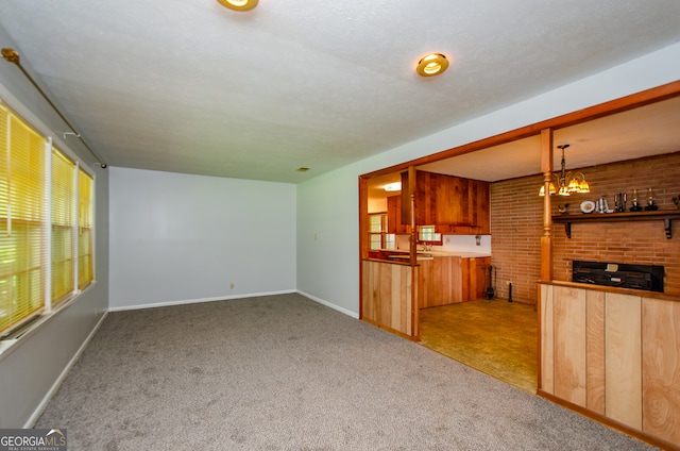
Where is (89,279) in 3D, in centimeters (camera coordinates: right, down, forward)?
(-319, 68, 382)

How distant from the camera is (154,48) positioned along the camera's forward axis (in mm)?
1845

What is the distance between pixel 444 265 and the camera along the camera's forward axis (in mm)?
5445

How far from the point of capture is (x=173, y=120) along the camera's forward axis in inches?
118

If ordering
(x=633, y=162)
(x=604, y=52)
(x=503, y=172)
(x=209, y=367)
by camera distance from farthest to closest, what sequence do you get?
1. (x=503, y=172)
2. (x=633, y=162)
3. (x=209, y=367)
4. (x=604, y=52)

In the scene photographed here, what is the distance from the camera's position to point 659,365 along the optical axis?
1856 millimetres

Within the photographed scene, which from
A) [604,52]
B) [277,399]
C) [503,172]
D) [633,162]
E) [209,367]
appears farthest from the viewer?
[503,172]

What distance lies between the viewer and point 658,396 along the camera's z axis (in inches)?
73.1

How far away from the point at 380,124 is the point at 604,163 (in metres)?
3.70

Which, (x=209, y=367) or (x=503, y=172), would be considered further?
(x=503, y=172)

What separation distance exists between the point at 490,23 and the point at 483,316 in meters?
4.18

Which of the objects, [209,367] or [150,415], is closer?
[150,415]

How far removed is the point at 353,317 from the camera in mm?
4609

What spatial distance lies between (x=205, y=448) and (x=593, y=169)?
590cm

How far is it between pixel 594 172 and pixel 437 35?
4.41m

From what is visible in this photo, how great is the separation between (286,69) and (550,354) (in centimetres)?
294

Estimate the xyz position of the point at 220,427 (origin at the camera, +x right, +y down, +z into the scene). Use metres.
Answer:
(-0.80, 1.34, 2.00)

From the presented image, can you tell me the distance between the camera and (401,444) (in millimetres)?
1830

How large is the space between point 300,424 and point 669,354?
2349 millimetres

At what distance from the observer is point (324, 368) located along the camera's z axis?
286 centimetres

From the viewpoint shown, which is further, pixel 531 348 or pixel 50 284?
pixel 531 348

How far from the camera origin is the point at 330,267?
5.34 m

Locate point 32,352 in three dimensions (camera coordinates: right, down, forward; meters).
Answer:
(-2.12, 0.88, 2.06)
